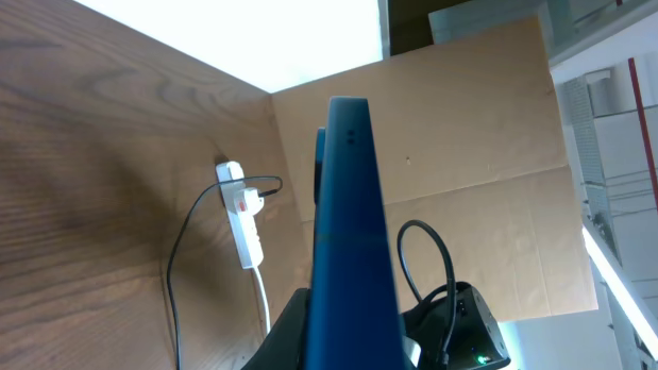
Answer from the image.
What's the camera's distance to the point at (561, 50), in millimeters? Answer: It's about 2523 mm away.
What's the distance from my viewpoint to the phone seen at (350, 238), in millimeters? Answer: Looks like 78 mm.
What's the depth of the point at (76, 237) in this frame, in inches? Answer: It's about 13.7 in away.
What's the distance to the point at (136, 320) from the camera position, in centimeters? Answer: 39.6 cm from the camera.
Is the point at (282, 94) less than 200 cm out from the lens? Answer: yes
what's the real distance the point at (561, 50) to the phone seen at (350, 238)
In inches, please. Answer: I get 124.8 in.
